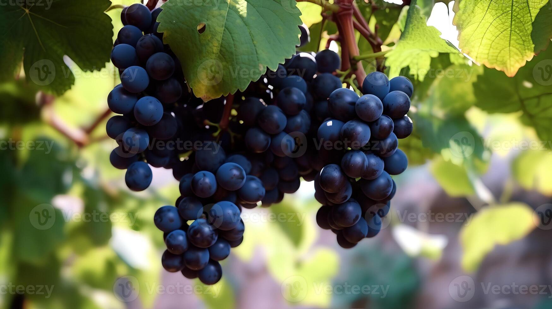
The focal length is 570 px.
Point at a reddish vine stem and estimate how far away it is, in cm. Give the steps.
Position in the image: (226, 112)
Edge pixels: (222, 130), (231, 94)
Size in the image = sqrt((231 - 222)^2 + (130 - 94)^2) = 37 px
Actual size ≈ 2.1 cm
Depth = focal length * actual size / size in the image = 570 * 2.1 / 37 = 32.4 cm
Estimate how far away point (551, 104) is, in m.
0.415
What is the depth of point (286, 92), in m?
0.312
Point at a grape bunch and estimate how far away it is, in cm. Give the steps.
Position in the image: (252, 145)
Edge pixels: (108, 127), (406, 163)
Size in the image = sqrt((406 - 108)^2 + (163 - 127)^2) = 300 px
Actual size ≈ 16.2 cm
Depth = focal length * actual size / size in the image = 570 * 16.2 / 300 = 30.8 cm
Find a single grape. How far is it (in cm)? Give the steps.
Position in the image: (377, 187)
Edge pixels: (362, 191), (392, 181)
Size in the image = sqrt((392 - 362)^2 + (191 - 181)^2) = 32 px
Actual size ≈ 1.6 cm
Depth = focal length * actual size / size in the image = 570 * 1.6 / 32 = 28.5 cm
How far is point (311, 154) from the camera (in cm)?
32.2
